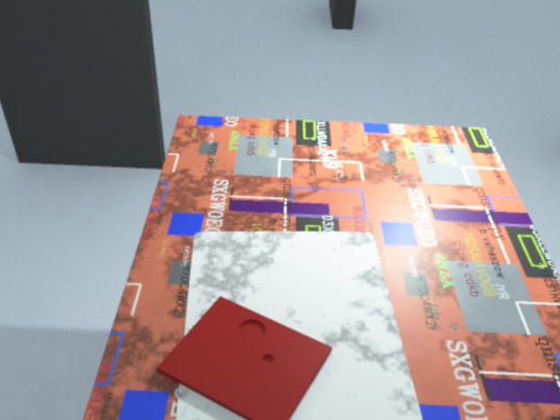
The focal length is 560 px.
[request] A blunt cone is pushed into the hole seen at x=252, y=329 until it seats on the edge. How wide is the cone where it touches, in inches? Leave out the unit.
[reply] 1.4
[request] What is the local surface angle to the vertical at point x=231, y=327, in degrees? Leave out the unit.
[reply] 90
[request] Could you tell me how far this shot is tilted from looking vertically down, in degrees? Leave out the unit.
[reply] 52
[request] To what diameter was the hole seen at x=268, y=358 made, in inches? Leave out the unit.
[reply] 0.6
